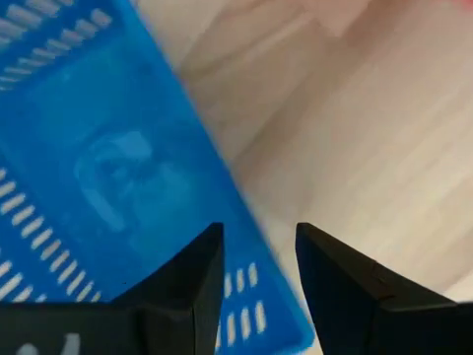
To be level with the blue basket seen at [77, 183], the gripper must still advance 5.5 centimeters.
Measured sideways from the fingers, the position of the blue basket is 9.1 centimeters to the left.
